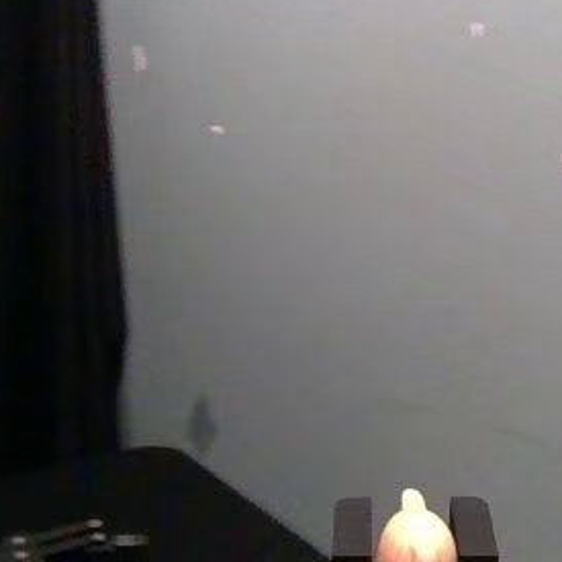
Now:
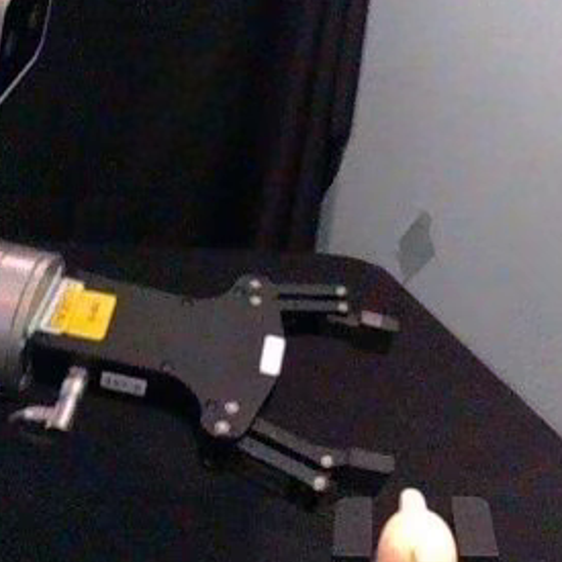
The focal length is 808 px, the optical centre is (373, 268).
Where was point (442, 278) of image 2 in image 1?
[228, 450]
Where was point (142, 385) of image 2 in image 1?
out of view
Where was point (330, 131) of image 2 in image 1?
[108, 335]
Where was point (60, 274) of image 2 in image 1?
out of view
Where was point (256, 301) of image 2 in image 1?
[21, 555]
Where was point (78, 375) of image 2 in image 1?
out of view
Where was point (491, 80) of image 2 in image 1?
[225, 276]
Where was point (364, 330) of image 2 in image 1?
[123, 550]
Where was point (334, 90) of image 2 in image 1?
[103, 299]
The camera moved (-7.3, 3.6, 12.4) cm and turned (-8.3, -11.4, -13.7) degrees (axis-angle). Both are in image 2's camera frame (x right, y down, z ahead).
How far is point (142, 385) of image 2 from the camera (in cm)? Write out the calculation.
Match in image 1: out of view, so can't triangulate
Estimated depth ~ 31.9 cm
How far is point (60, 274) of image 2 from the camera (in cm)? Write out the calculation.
Match in image 1: out of view, so can't triangulate
Estimated depth ~ 33.2 cm
